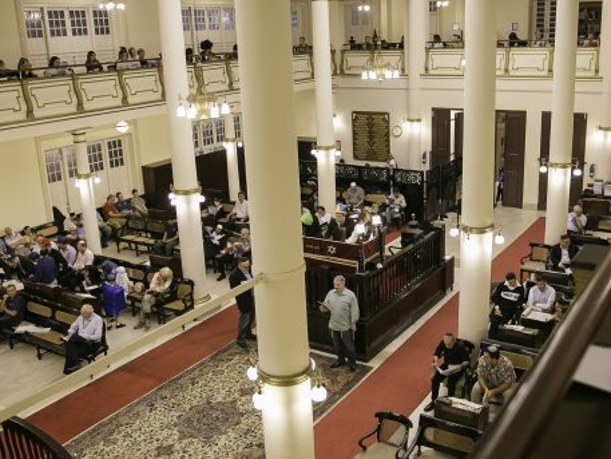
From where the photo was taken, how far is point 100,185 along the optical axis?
21.3m

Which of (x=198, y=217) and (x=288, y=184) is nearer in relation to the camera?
(x=288, y=184)

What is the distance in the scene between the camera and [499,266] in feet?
53.8

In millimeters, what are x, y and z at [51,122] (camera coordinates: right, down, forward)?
(-5289, -2231, 14251)

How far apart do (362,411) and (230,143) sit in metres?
12.6

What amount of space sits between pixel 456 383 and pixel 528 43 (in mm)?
14406

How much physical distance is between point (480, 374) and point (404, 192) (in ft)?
39.1

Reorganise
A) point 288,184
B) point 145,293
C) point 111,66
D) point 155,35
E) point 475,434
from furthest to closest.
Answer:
point 155,35, point 111,66, point 145,293, point 475,434, point 288,184

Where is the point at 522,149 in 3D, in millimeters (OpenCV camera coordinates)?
(6797, -2517, 21047)

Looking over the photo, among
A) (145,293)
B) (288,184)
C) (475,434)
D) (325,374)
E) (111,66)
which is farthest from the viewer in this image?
(111,66)

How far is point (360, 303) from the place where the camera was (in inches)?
476

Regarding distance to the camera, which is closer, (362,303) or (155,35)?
(362,303)

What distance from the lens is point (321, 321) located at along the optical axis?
1250 cm

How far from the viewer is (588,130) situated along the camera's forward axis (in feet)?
64.6

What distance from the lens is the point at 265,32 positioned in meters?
5.81

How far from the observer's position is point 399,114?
2248 centimetres

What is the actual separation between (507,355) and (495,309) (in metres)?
1.88

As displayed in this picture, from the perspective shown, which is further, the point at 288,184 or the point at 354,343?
the point at 354,343

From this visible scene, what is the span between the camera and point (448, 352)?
9.77 metres

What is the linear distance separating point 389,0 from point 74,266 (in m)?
15.8

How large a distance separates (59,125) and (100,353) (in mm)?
5152

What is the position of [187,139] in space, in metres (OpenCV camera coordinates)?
(-2.37, -1.81, 13.72)

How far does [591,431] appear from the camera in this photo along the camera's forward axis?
1.30m
